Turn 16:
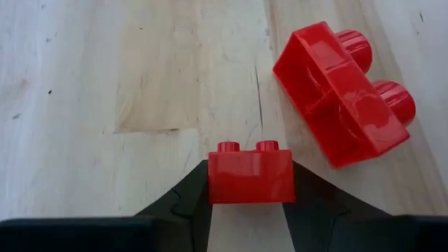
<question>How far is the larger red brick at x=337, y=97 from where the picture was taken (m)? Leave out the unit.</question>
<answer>0.10</answer>
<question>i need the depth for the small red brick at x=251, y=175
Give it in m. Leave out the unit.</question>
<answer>0.08</answer>
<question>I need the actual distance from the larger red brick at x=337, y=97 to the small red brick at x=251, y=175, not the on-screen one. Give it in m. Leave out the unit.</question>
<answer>0.05</answer>
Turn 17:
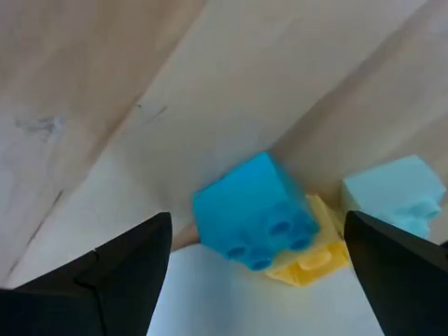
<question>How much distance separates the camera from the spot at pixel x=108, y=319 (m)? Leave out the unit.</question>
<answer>0.07</answer>
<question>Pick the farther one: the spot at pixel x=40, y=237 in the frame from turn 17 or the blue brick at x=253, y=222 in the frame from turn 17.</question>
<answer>spot at pixel x=40, y=237 in the frame from turn 17</answer>
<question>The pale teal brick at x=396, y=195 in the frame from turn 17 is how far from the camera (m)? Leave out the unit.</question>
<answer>0.11</answer>
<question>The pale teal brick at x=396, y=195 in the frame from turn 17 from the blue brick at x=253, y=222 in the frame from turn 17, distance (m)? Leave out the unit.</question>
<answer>0.06</answer>
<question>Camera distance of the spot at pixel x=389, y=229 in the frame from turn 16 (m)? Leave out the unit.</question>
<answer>0.04</answer>
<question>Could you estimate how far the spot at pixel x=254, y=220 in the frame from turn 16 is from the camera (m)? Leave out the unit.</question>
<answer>0.11</answer>
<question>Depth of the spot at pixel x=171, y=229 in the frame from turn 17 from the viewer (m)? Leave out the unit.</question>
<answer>0.11</answer>
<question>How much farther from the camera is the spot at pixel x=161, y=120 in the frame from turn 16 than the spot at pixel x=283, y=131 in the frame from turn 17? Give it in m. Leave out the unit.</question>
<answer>0.03</answer>
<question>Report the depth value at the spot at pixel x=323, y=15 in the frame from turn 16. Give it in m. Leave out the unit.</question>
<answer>0.15</answer>
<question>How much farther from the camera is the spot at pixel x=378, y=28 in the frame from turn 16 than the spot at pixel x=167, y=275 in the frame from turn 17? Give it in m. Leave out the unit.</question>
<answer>0.02</answer>
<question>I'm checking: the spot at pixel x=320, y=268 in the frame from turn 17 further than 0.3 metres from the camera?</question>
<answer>No.</answer>
